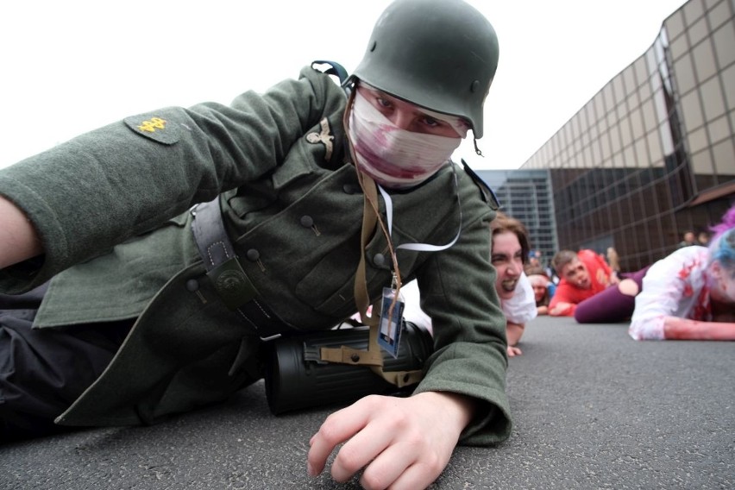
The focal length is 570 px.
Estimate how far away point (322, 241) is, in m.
0.887
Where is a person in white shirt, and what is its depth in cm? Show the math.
Position in the image: (504, 281)
Edge pixels: (430, 329), (528, 250)
Span in the image = sqrt((528 - 430)^2 + (329 - 250)^2) = 126 px
Physical span ≈ 40.9 cm
Depth = focal length * physical span / span in the image = 570 * 40.9 / 126 = 185.0 cm
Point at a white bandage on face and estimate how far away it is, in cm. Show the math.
Position in the image: (398, 146)
Edge pixels: (348, 134), (449, 158)
Span in the image = sqrt((449 - 348)^2 + (158 - 134)^2) = 104 px
Physical span ≈ 15.4 cm
Depth = focal length * physical span / span in the image = 570 * 15.4 / 104 = 84.4 cm
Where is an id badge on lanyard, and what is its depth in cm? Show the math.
Position in the image: (391, 321)
Edge pixels: (390, 354), (392, 287)
Span in the image = sqrt((392 - 390)^2 + (354 - 287)^2) = 67 px
Physical span ≈ 10.4 cm
Depth = focal length * physical span / span in the image = 570 * 10.4 / 67 = 88.5 cm
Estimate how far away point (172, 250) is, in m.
0.932
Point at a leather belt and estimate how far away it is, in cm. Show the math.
Position in the image: (230, 273)
Edge pixels: (194, 207), (268, 338)
Span in the image = sqrt((268 - 194)^2 + (338 - 207)^2) = 150 px
Physical span ≈ 23.2 cm
Depth = focal length * physical span / span in the image = 570 * 23.2 / 150 = 88.2 cm
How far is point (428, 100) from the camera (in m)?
0.810
